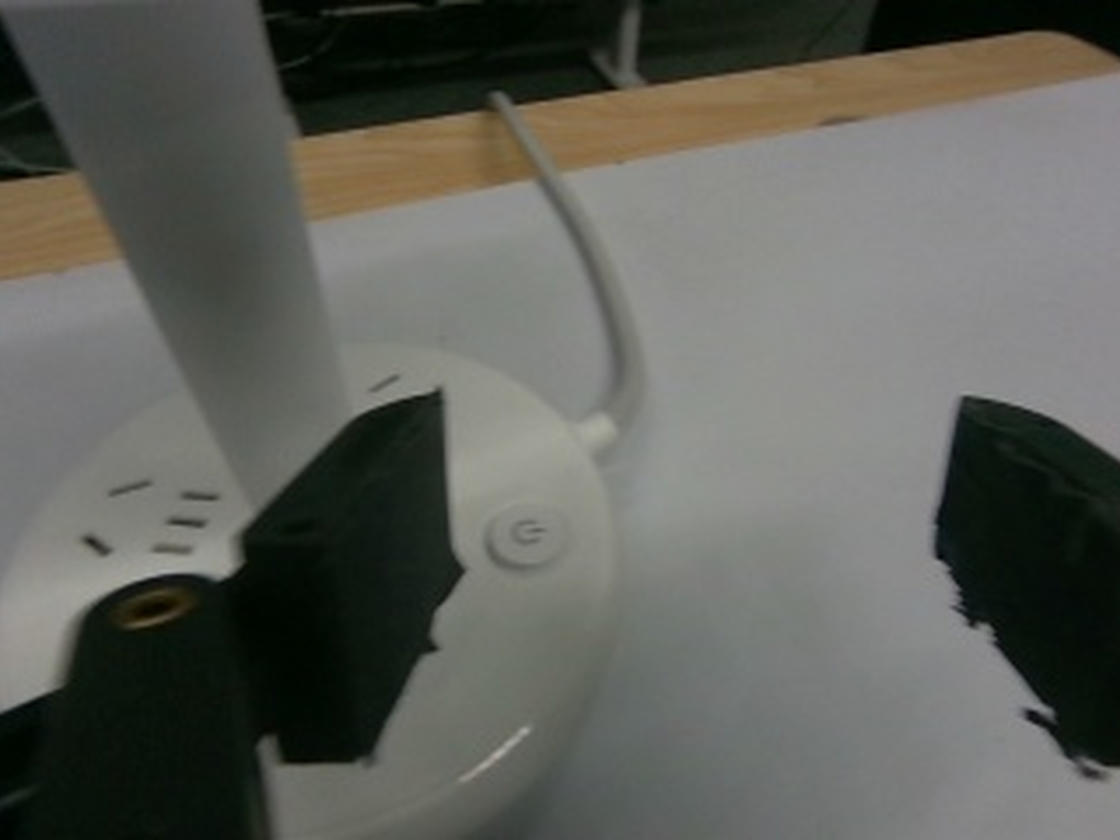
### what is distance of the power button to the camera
About 15.6 cm.

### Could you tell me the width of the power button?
About 1.6 cm.

